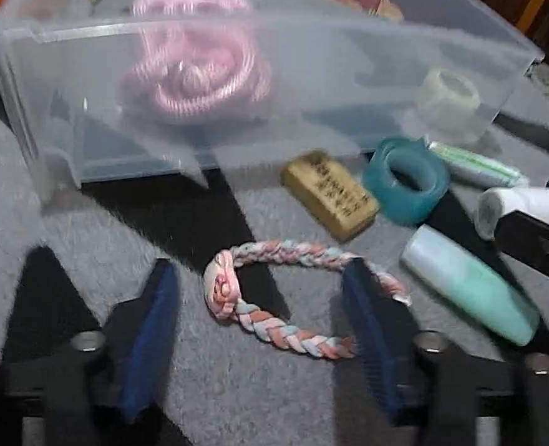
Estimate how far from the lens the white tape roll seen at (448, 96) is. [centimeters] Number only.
16.8
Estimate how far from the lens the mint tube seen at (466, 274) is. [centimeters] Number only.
13.9
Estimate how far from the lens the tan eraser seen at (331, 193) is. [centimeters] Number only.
15.5
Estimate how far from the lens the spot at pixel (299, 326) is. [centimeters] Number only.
13.0
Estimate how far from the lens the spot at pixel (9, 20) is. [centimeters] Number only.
7.8
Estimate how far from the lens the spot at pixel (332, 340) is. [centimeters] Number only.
12.7
